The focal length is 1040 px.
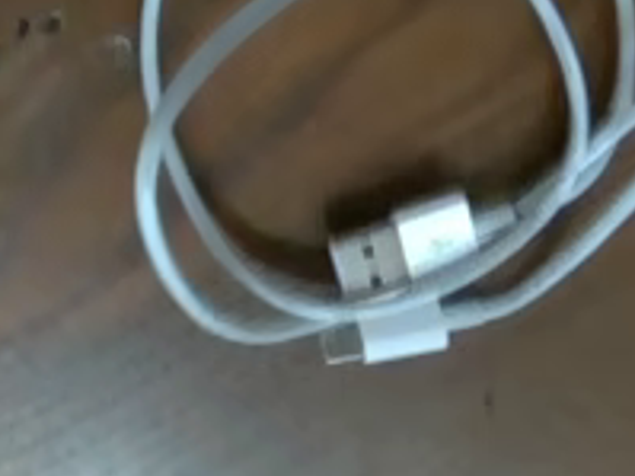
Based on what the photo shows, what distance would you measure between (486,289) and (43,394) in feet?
0.284

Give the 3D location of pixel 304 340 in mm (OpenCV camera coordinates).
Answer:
(-3, 19, 199)

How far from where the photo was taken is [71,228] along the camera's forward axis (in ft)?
0.610

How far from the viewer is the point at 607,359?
8.31 inches

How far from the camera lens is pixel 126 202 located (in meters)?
0.187

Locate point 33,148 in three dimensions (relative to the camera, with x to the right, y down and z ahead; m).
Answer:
(-0.051, -0.016, 0.182)

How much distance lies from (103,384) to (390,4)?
8.8 centimetres

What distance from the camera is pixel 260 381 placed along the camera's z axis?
199 mm

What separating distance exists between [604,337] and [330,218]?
60 mm

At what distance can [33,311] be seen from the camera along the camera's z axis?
0.616 feet

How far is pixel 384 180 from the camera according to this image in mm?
195

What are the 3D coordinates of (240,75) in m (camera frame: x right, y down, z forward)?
(-0.014, -0.029, 0.186)

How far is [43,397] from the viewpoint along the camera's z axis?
0.191 metres

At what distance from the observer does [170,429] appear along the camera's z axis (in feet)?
0.648

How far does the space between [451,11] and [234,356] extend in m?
0.075

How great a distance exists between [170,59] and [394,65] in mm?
41

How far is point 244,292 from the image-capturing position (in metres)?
0.194

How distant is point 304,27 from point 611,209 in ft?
0.221
